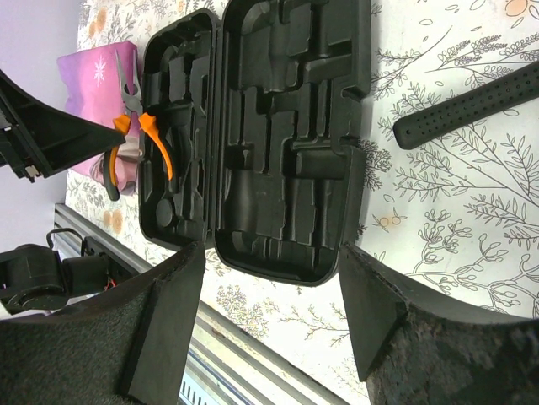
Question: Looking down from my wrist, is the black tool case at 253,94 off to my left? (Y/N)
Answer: Y

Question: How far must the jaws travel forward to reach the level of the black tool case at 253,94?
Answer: Approx. 18.5 centimetres

